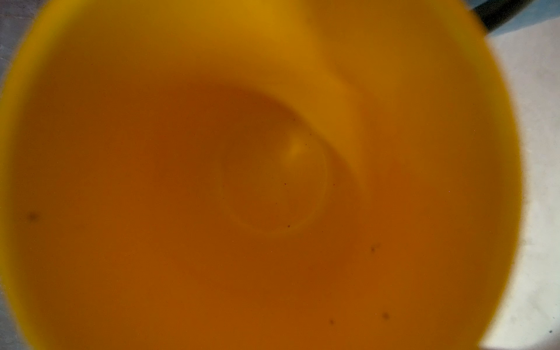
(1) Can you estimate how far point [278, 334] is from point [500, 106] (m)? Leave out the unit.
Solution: 0.076
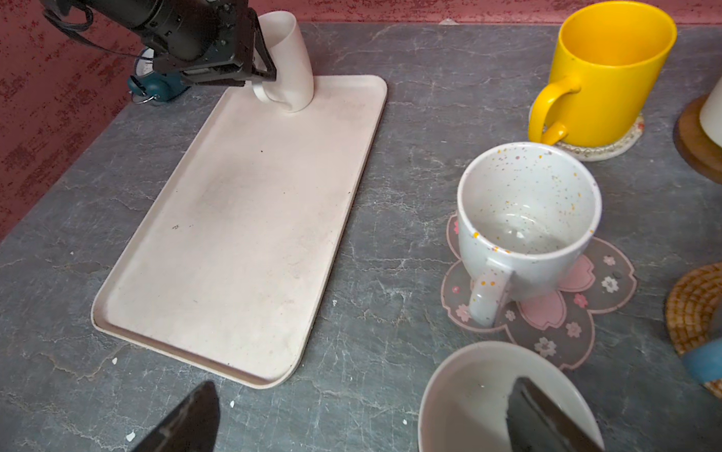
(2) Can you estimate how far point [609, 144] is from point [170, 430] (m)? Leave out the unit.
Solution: 0.397
